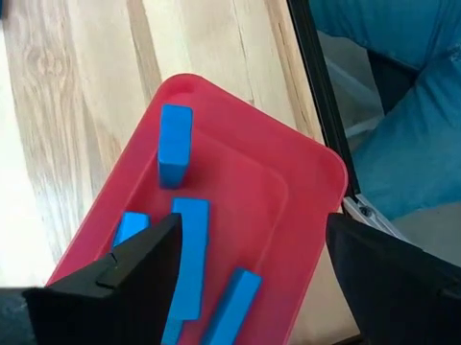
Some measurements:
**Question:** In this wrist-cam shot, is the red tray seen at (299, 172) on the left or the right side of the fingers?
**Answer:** right

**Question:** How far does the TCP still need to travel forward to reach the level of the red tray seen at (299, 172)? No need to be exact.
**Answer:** 12 centimeters

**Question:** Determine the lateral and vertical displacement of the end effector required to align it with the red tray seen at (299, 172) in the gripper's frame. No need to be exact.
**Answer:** right 4 centimeters and down 2 centimeters

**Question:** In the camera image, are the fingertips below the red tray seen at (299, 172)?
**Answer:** yes

